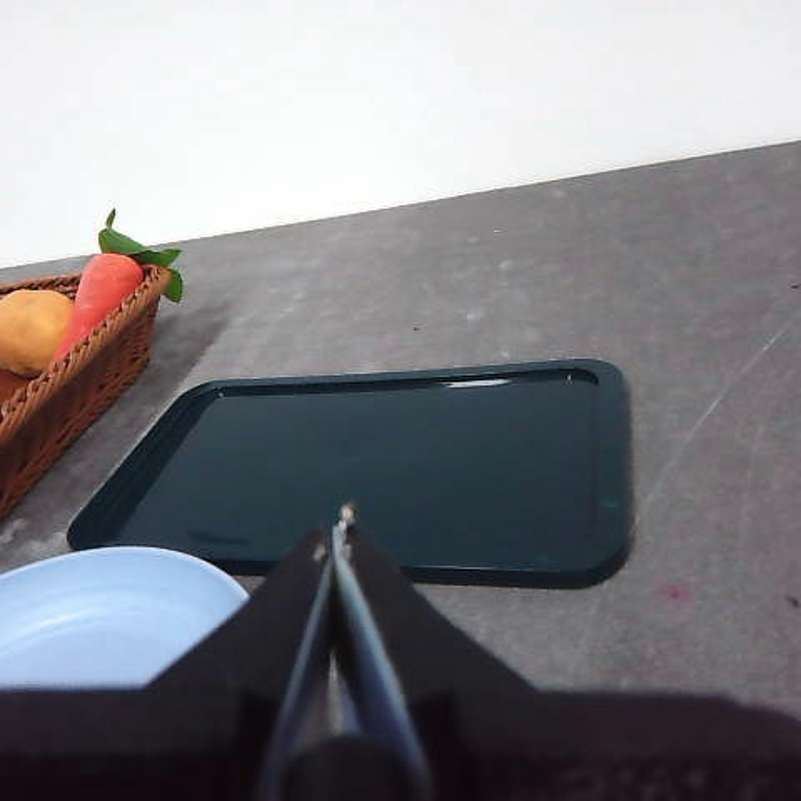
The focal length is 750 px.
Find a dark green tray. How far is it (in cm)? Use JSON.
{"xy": [484, 474], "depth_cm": 35.3}
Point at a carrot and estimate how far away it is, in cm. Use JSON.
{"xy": [110, 279], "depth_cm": 51.3}
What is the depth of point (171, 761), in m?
0.053
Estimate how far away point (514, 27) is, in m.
0.653
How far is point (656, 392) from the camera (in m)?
0.381
